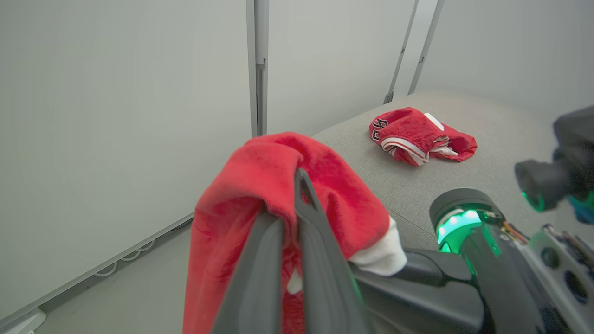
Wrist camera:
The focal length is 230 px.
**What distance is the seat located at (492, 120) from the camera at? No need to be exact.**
approx. 73 cm

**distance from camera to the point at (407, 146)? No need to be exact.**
approx. 44 cm

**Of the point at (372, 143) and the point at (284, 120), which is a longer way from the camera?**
the point at (284, 120)

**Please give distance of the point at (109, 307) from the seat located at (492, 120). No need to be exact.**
approx. 125 cm

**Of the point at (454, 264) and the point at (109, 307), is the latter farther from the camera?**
yes

